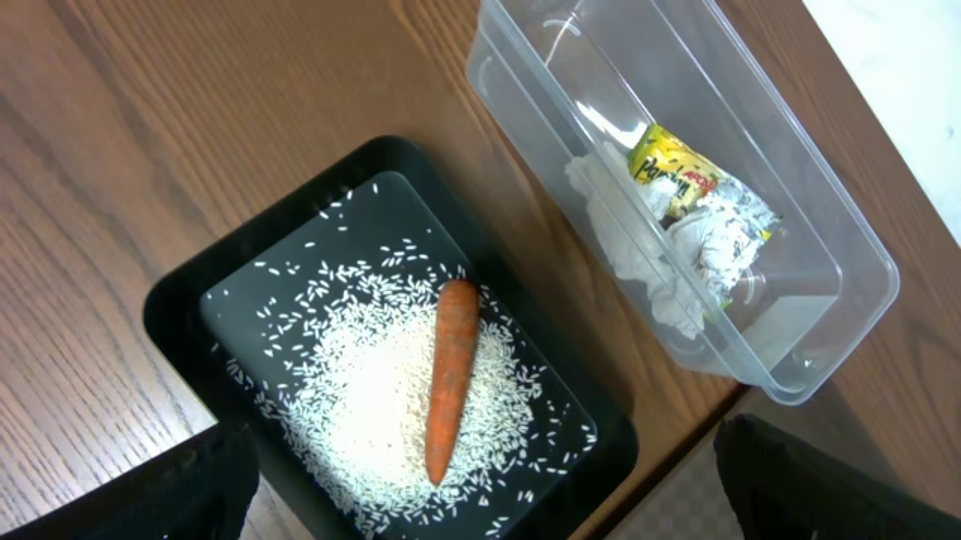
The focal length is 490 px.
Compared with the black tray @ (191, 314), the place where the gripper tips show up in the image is lower.
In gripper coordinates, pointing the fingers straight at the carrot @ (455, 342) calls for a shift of 1.8 cm left and 10.5 cm down.
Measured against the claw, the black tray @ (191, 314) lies left.
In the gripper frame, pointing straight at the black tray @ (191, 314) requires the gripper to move down.
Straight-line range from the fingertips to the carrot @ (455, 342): 21.7 cm.
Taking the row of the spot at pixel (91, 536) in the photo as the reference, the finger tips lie above it.
